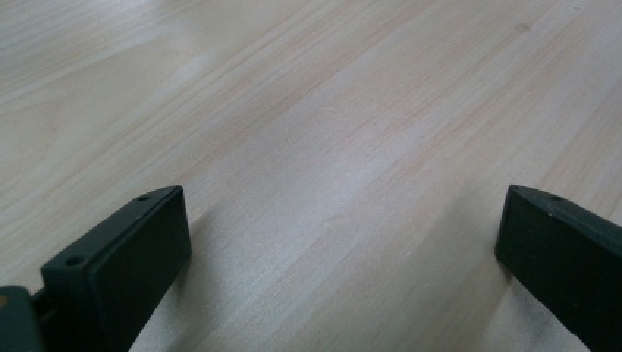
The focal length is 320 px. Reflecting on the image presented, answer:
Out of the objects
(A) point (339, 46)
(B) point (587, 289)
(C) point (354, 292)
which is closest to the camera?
(B) point (587, 289)

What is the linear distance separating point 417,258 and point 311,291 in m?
0.03

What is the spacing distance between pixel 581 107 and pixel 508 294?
3.31 inches

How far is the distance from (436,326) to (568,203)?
0.151 ft

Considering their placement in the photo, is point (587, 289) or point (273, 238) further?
point (273, 238)

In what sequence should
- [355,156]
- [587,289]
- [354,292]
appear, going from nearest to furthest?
[587,289] → [354,292] → [355,156]

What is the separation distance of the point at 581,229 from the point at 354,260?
55 millimetres

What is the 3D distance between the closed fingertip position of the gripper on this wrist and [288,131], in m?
0.03

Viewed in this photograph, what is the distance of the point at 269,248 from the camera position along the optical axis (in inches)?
3.84

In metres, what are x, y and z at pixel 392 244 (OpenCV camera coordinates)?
(0.025, 0.021, 0.099)

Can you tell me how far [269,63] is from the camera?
0.13 metres

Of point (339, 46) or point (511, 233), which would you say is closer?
point (511, 233)

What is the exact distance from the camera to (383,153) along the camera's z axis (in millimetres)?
113

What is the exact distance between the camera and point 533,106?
12.4cm

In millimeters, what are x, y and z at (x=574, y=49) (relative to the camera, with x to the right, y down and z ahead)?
(115, -56, 138)

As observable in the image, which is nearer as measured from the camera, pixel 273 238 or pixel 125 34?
pixel 273 238

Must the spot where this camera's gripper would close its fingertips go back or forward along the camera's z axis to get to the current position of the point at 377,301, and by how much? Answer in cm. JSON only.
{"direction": "back", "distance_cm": 2.2}

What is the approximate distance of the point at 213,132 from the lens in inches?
4.57

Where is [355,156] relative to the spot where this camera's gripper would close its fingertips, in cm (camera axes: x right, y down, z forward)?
(0.6, -1.4, -0.1)

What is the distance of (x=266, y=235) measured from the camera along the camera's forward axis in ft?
0.33

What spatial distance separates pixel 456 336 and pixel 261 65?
0.12 metres

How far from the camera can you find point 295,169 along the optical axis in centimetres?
11.0

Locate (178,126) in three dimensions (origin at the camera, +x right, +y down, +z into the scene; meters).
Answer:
(-0.049, -0.018, 0.117)

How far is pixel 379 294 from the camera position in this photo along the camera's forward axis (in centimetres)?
9.2

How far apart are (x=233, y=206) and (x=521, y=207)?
0.08 meters

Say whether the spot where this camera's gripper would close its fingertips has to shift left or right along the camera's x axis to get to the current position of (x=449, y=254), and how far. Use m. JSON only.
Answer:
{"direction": "right", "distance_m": 0.033}

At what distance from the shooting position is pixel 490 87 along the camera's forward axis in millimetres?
128
